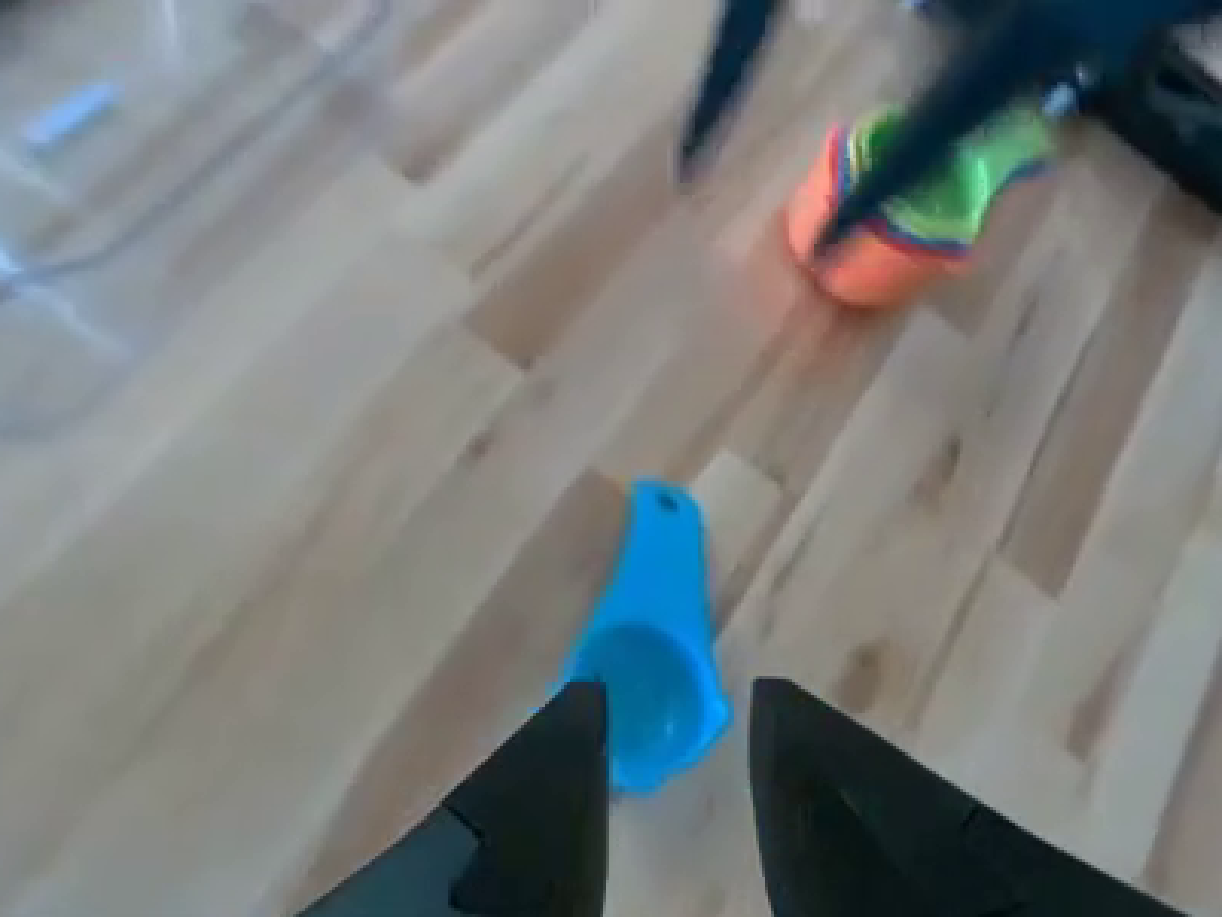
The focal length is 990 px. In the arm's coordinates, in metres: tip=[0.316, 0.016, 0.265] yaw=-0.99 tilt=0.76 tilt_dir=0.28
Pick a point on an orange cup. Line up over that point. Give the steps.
Orange cup: at (876, 272)
Spot straight below the gripper: (423, 878)
Error right in the image ~ 0.187 m
Error up in the image ~ 0.271 m
Image right, in the arm's axes = (cos(yaw), sin(yaw)) = (cos(-0.99), sin(-0.99)) = (0.549, -0.836)
Image up, in the arm's axes = (-sin(yaw), cos(yaw)) = (0.836, 0.549)
Move = error right * image right + error up * image up = 0.187 * (0.549, -0.836) + 0.271 * (0.836, 0.549) = (0.329, -0.008) m
Goal = tip + move = (0.316, 0.016) + (0.329, -0.008) = (0.645, 0.008) m
Distance to move = sqrt(0.329**2 + (-0.008)**2) = 0.329 m
Already lined up (within 0.02 m)? 0.329 >= 0.02, so no
